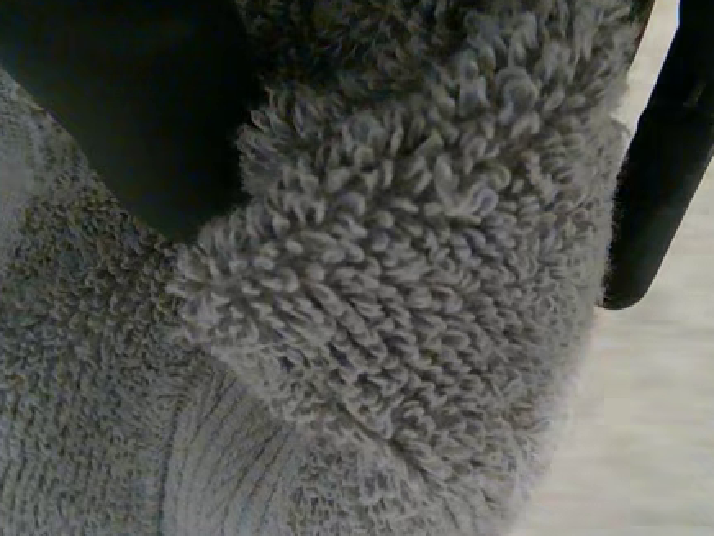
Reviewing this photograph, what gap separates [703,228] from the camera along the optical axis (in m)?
0.526

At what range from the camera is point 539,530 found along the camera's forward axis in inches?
19.40

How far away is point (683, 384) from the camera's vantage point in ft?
1.621

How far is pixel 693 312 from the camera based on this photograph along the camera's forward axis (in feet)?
1.667

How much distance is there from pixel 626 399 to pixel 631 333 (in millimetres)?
55

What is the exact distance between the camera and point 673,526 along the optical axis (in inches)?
18.37

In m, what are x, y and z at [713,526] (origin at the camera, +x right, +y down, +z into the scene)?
(0.270, 0.196, 0.459)

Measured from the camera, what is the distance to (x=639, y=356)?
1.674ft

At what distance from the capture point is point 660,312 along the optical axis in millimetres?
516

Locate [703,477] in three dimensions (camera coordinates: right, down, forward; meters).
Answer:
(0.268, 0.162, 0.471)

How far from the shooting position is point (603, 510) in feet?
1.589

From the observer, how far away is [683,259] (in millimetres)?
523

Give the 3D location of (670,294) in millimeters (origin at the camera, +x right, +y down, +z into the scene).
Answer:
(262, 22, 517)
